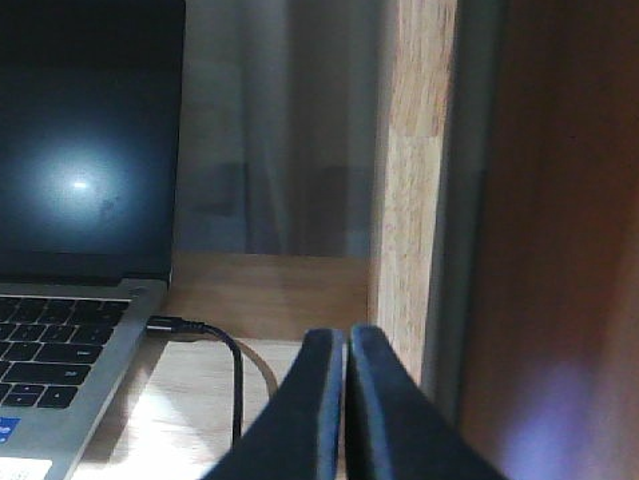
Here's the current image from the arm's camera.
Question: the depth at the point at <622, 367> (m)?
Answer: 0.384 metres

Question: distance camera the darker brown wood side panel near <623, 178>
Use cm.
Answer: 37.4 centimetres

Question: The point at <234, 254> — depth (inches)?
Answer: 23.2 inches

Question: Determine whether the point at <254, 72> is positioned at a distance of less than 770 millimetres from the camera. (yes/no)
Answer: yes

